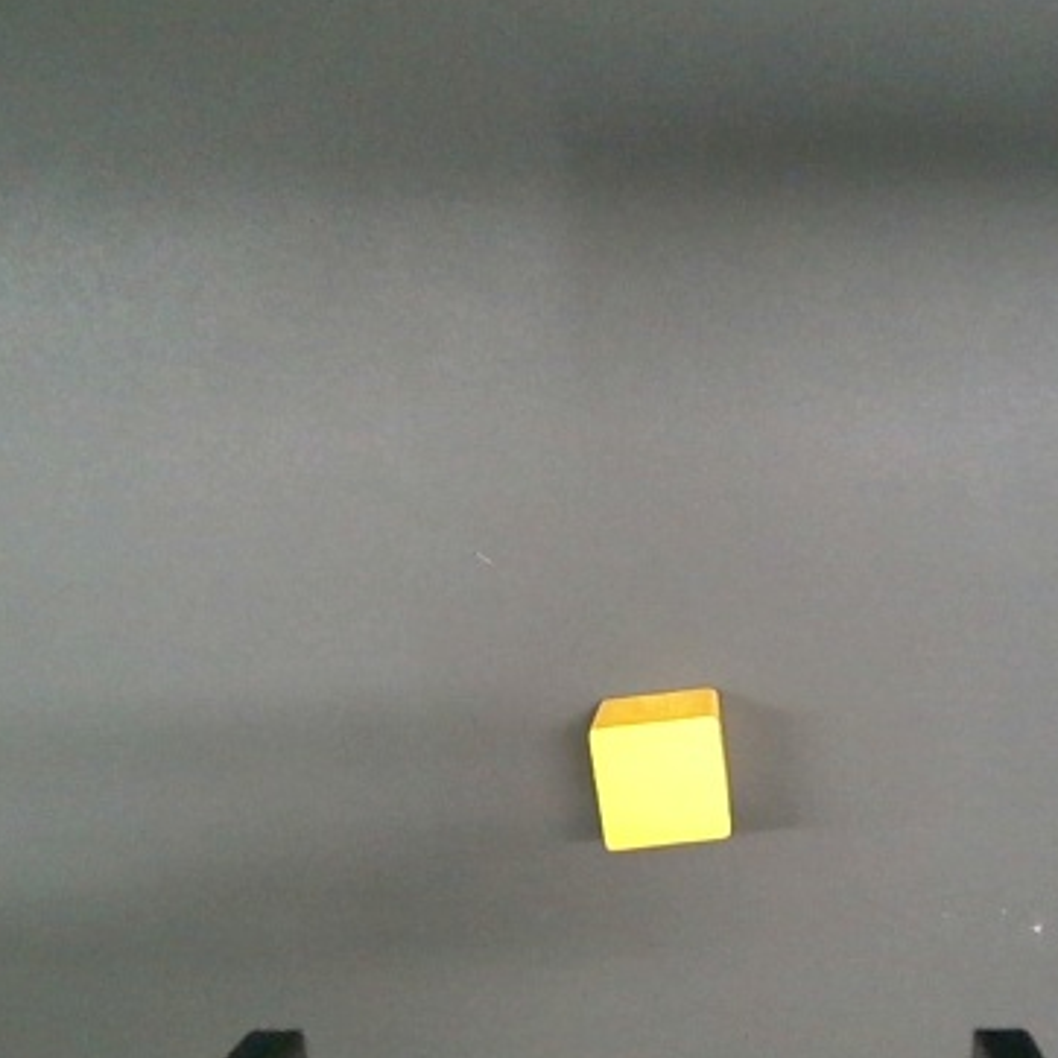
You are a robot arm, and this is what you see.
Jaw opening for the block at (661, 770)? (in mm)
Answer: 51 mm
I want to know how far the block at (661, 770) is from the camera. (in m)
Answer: 0.437 m
